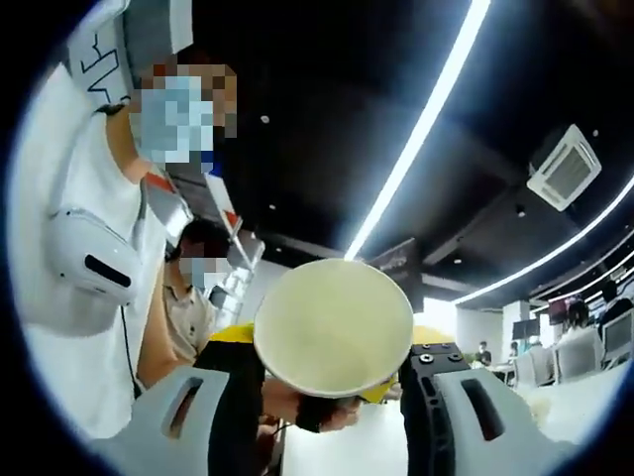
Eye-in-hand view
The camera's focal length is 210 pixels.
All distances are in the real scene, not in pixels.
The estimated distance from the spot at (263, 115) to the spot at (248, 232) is 2.6 m.
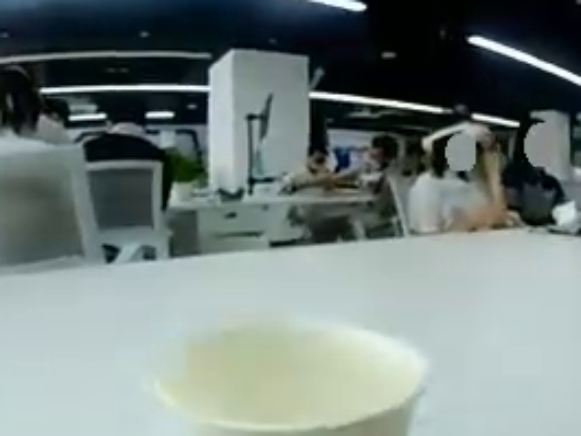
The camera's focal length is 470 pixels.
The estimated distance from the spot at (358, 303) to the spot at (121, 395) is 0.3 m.
